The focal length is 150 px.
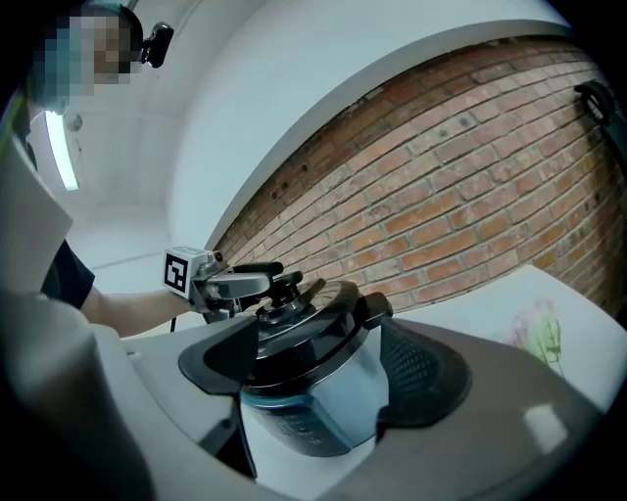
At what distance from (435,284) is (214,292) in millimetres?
547

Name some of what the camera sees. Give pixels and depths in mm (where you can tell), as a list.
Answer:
- cooker [313,411]
- lid [313,303]: 205 mm
- flowers [537,331]

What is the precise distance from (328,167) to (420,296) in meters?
0.531

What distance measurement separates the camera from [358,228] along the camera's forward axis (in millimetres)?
475

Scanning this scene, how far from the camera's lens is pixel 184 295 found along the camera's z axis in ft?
0.581

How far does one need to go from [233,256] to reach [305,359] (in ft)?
3.356

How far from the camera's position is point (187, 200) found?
104.2 centimetres

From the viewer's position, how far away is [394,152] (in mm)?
366

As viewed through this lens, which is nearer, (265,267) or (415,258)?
(265,267)

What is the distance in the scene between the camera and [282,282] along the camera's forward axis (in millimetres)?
224

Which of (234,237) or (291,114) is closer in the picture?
(291,114)

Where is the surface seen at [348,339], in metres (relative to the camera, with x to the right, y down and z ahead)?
(0.036, 0.101, 0.144)

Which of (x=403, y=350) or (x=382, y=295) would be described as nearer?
(x=403, y=350)

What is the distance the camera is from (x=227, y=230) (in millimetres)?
954

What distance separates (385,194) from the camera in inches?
16.07

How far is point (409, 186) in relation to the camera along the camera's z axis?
1.205 feet

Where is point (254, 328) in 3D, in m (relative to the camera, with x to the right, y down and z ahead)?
(-0.036, 0.048, 0.078)

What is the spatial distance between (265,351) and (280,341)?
0.062ft
